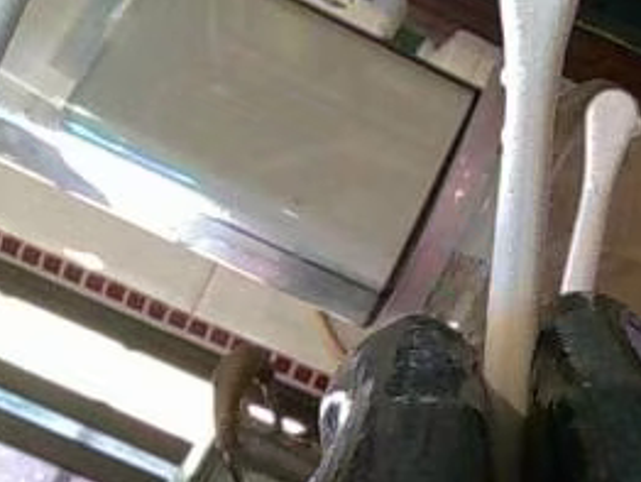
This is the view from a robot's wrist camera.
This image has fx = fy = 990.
Question: distance camera the surface at (353, 170)
Answer: ~15.1in

Question: distance camera the surface at (99, 431)
Answer: ~36.5in

Question: distance camera the surface at (174, 370)
Answer: ~35.7in

Question: distance camera the surface at (121, 441)
Answer: ~36.4in

Question: distance camera the surface at (174, 360)
Answer: ~35.4in

Question: distance camera the surface at (101, 395)
Answer: ~36.4in

Question: Camera-to-surface at (152, 18) range?
Answer: ~15.7in

